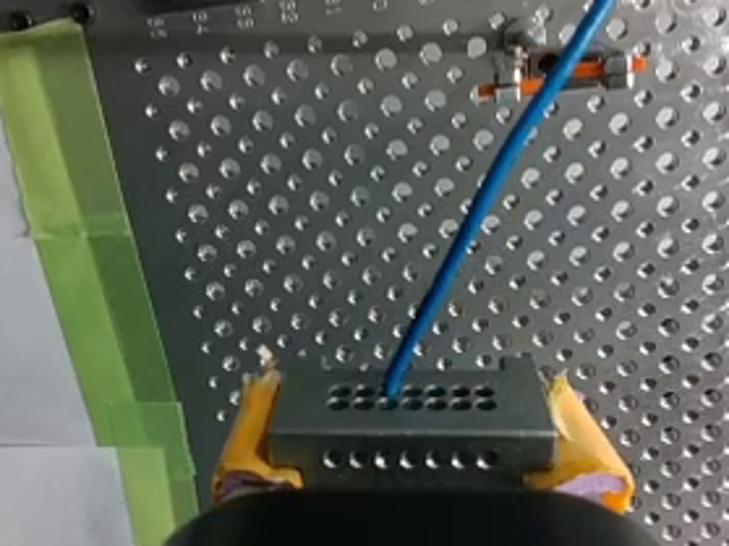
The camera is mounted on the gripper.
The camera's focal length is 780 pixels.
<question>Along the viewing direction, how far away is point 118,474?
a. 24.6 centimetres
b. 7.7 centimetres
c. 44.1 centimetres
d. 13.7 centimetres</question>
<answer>c.</answer>
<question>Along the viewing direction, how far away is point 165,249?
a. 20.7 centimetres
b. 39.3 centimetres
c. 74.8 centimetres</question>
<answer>b.</answer>
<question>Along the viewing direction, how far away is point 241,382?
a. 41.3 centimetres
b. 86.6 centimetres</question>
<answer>a.</answer>
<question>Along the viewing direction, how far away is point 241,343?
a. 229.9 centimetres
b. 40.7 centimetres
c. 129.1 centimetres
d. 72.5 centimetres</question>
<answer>b.</answer>
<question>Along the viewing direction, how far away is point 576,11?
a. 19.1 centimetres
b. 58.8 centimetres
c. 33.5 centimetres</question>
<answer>c.</answer>
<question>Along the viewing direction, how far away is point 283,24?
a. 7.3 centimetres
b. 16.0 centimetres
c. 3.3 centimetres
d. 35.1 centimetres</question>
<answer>d.</answer>
